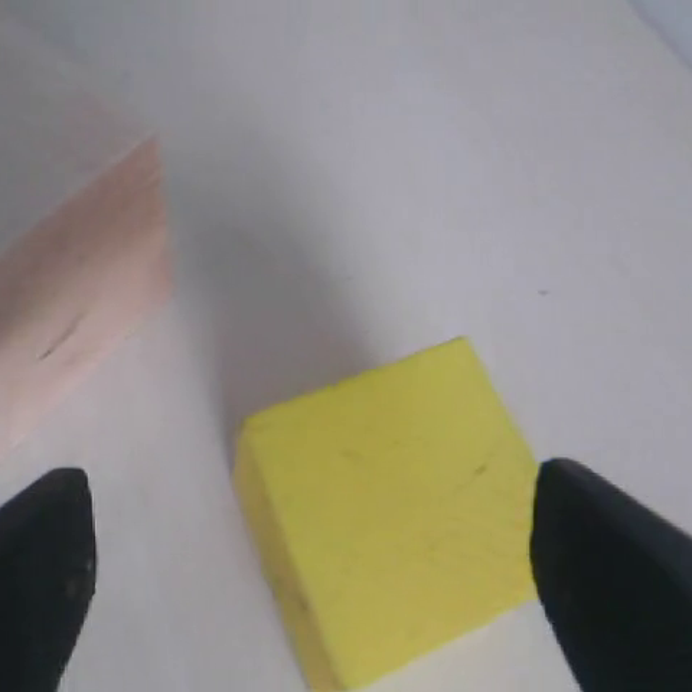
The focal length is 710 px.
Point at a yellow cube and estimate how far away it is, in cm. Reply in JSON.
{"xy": [385, 483], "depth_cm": 15.2}
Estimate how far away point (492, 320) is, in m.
0.249
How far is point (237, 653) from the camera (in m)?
0.194
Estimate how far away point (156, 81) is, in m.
0.281
